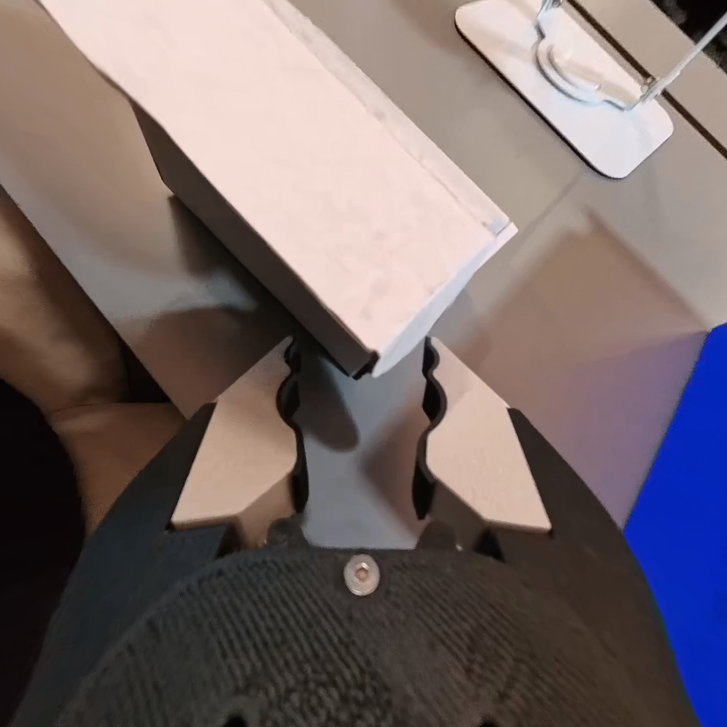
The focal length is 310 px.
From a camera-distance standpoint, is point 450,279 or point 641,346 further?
point 641,346

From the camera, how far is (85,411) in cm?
20.8

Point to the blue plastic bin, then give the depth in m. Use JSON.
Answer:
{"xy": [684, 452], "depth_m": 0.187}

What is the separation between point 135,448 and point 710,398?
383 mm

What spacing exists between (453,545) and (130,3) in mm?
122

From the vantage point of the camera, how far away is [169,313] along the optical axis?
0.15 m

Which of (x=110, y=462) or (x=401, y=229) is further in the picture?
(x=110, y=462)

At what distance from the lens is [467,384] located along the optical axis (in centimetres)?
9.9

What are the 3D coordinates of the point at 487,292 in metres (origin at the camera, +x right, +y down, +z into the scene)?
(0.085, -0.048, 0.208)

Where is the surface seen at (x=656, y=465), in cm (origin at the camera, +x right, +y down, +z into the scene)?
(18.8, 6.6, 19.6)

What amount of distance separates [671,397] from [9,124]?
440mm

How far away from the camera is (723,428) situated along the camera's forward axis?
17.8 cm

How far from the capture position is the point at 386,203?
6.0 centimetres

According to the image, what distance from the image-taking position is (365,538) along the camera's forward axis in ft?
0.48

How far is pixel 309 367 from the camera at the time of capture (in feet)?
0.54

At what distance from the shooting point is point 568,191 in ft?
0.85

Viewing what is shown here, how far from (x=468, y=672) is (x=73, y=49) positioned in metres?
0.33

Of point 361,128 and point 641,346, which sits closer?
point 361,128
